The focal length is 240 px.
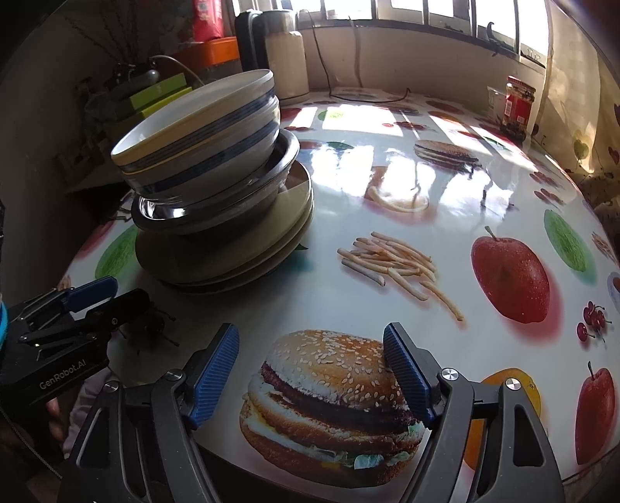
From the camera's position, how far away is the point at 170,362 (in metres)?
0.122

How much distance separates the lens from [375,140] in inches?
10.59

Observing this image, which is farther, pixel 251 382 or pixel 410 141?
pixel 410 141

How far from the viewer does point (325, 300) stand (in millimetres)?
140

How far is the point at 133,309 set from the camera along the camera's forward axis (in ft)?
0.428

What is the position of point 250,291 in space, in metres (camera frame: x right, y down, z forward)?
(-0.038, 0.019, 0.150)

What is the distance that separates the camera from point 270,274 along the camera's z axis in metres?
0.157

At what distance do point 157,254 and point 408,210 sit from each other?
0.638 ft

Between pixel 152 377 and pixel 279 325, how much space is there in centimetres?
9.4

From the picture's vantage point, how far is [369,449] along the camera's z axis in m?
0.085

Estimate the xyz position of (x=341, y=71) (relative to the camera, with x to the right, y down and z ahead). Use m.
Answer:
(0.089, -0.544, 0.508)

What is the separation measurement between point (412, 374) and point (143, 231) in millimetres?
205

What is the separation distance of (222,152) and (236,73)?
715 millimetres

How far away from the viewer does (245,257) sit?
125mm

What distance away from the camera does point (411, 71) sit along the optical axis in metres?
0.441

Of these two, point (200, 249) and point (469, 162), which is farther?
point (469, 162)

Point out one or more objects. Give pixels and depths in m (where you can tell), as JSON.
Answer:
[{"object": "steel bowl", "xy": [186, 215], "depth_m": 0.110}, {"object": "red jar", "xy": [517, 106]}, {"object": "round table", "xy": [388, 186], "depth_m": 0.204}, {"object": "kettle", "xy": [277, 50]}]

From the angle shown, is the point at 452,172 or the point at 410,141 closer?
the point at 452,172
